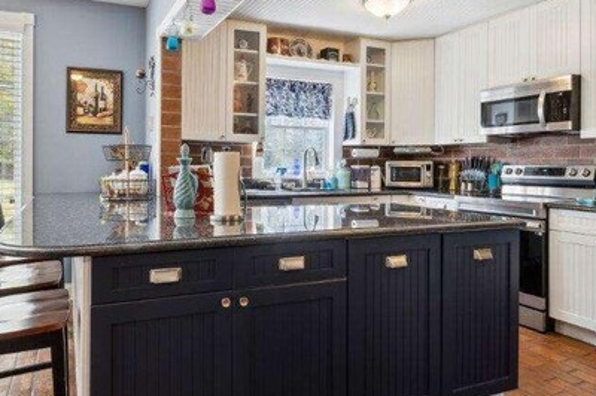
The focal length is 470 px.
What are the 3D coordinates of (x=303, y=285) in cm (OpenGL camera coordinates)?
(1, -33, -186)

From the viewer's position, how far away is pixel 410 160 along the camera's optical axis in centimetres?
533

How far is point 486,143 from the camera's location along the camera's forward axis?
463 centimetres

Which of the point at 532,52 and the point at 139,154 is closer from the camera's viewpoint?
the point at 139,154

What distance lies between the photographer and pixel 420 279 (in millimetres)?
2109

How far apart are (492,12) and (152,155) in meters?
3.08

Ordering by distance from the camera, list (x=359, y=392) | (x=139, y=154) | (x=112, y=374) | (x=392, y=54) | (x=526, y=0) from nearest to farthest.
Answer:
(x=112, y=374), (x=359, y=392), (x=139, y=154), (x=526, y=0), (x=392, y=54)

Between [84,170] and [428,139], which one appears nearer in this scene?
[84,170]

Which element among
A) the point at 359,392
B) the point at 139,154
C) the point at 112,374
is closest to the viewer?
the point at 112,374

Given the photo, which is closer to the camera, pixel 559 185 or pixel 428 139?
pixel 559 185

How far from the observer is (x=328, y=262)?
1900mm

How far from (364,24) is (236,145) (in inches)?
65.1

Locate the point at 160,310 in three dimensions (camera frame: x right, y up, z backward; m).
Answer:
(-0.47, -0.38, -1.60)

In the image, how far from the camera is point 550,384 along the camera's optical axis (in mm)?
2760

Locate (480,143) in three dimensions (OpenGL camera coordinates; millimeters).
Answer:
(1746, 539, -4681)

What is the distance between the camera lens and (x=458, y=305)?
7.28 ft

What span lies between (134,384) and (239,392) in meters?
0.38

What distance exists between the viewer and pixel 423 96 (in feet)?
16.0

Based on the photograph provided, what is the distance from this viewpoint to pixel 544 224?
350cm

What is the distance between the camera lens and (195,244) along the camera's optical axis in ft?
5.30

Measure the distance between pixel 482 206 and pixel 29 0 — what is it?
13.6 ft

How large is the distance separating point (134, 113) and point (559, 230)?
3559 millimetres

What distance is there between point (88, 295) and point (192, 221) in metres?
0.62
